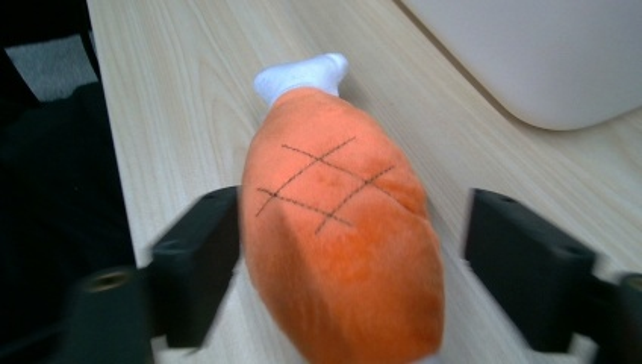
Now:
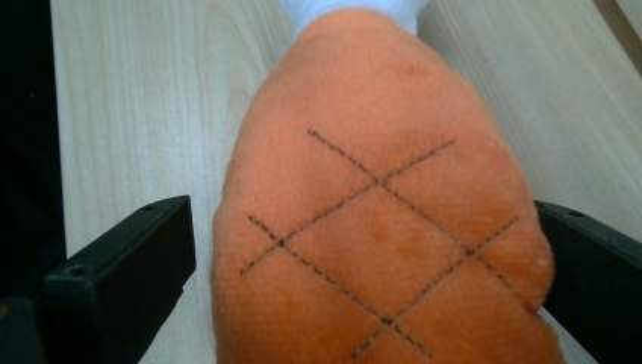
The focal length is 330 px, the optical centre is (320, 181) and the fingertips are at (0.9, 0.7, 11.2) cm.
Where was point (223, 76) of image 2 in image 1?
[228, 141]
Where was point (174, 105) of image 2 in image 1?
[198, 163]
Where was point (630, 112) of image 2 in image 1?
[483, 119]
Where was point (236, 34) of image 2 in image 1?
[233, 114]
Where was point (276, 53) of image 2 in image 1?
[259, 120]
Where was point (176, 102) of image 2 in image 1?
[199, 161]
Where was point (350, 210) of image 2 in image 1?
[306, 173]
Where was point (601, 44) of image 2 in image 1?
[459, 84]
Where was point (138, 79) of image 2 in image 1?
[172, 151]
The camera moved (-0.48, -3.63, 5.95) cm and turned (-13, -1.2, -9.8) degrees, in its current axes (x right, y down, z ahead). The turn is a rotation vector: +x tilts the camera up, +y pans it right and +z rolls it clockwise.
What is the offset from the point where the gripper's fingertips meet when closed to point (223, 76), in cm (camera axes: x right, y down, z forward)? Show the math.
In image 1: (228, 141)
Lens distortion: small
Corrected for the turn = (228, 141) rotated by (13, 1.2, 9.8) degrees = (245, 46)
Shift in y = 46 - 76 = -30 px
Pixels from centre = 46 - 181 = -135 px
Depth = (focal length * move down - pixels from centre * move ahead) / shift = (330 * (-3.63) - (-135) * 5.95) / (-30) = (-1197.9 - (-803.25)) / (-30) = -394.65 / (-30) = 13.2 cm
Right of the camera = (x - centre x) * depth / focal length = (223 - 320) * 13.2 / 330 = -3.9 cm
Down from the camera = (y - centre y) * depth / focal length = (76 - 181) * 13.2 / 330 = -4.2 cm
Offset = (right, down, depth) - fingertips = (-3.9, -4.2, 13.2) - (0.9, 0.7, 11.2) = (-4.8, -4.9, 2.0) cm
Is that point where the fingertips would close? no
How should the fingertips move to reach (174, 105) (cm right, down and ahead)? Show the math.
In image 1: (198, 163)
Lens distortion: small
Corrected for the turn = (198, 163) rotated by (13, 1.2, 9.8) degrees = (212, 65)
Shift in y = 65 - 105 = -40 px
Pixels from centre = 65 - 181 = -116 px
Depth = (focal length * move down - pixels from centre * move ahead) / shift = (330 * (-3.63) - (-116) * 5.95) / (-40) = (-1197.9 - (-690.2)) / (-40) = -507.7 / (-40) = 12.7 cm
Right of the camera = (x - centre x) * depth / focal length = (174 - 320) * 12.7 / 330 = -5.6 cm
Down from the camera = (y - centre y) * depth / focal length = (105 - 181) * 12.7 / 330 = -2.9 cm
Offset = (right, down, depth) - fingertips = (-5.6, -2.9, 12.7) - (0.9, 0.7, 11.2) = (-6.5, -3.6, 1.5) cm
Is that point where the fingertips would close? no
